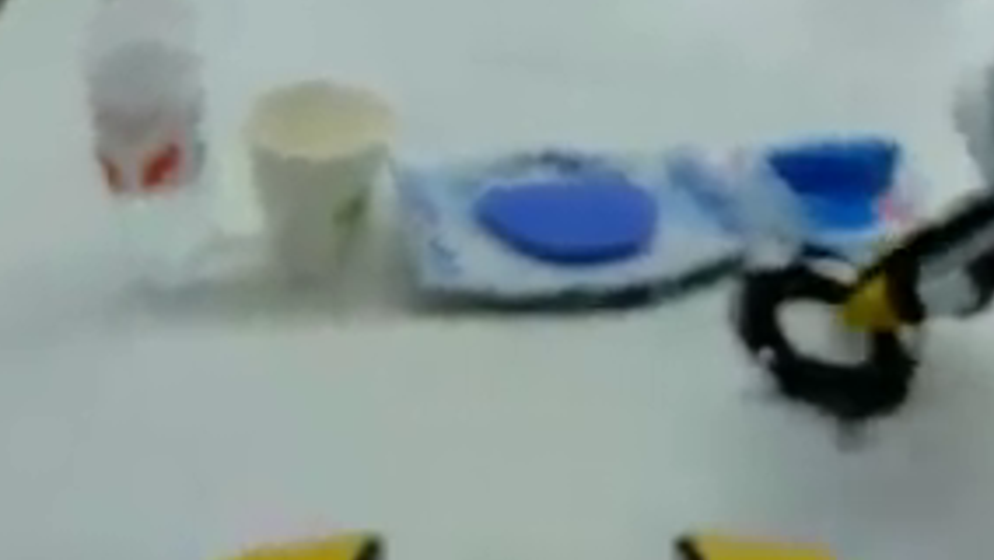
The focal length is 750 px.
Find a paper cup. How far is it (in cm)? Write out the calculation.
Pixel: (316, 134)
Endpoints: (318, 82), (318, 278)
Span in pixels = 278 - 82 = 196 px
True span ≈ 9.7 cm
Distance = focal length × true span / span in pixels = 750 × 9.7 / 196 = 37.1 cm
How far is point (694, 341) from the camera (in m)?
0.38
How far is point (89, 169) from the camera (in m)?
0.40
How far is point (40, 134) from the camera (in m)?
0.42
